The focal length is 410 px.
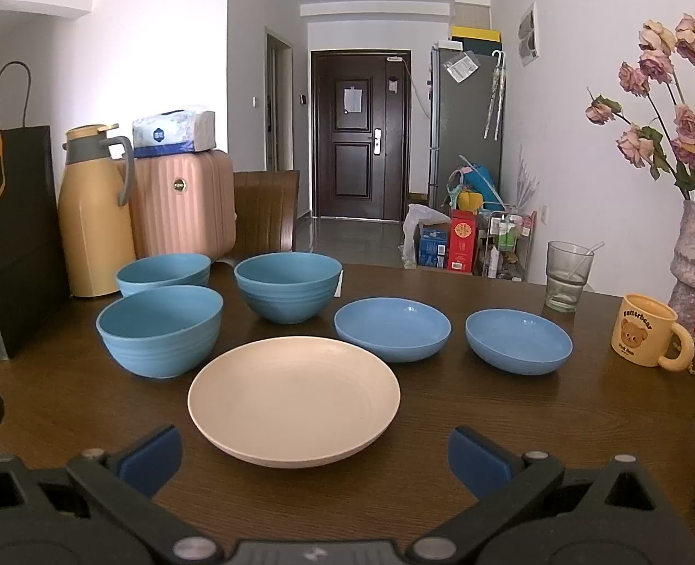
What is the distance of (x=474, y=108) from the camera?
2.879m

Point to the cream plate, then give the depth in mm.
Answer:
(294, 400), 382 mm

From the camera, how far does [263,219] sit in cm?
99.5

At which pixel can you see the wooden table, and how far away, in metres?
(426, 486), 0.292 metres

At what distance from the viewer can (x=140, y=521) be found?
2.10 inches

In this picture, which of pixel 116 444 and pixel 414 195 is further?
pixel 414 195

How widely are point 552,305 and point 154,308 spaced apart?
634mm

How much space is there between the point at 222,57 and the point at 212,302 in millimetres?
2804

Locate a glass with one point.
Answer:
[567,275]

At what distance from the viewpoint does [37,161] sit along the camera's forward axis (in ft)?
1.702

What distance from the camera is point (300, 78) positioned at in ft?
14.212

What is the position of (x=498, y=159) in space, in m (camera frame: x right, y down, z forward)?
(1.193, -0.993, 2.975)

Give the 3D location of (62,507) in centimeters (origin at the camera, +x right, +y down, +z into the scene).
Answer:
(-6.3, 4.8, 6.4)

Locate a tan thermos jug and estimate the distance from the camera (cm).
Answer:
[96,222], 61.7 cm

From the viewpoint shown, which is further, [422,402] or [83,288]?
[83,288]

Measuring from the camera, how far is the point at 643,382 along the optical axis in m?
0.434

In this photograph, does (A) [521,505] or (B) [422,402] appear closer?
(A) [521,505]

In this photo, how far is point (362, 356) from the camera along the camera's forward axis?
0.429 meters

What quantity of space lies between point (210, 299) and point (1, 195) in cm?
36.4

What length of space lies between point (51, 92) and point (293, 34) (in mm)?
2612

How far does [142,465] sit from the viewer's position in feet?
0.292

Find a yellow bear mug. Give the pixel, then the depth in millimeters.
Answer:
[648, 337], 455 millimeters
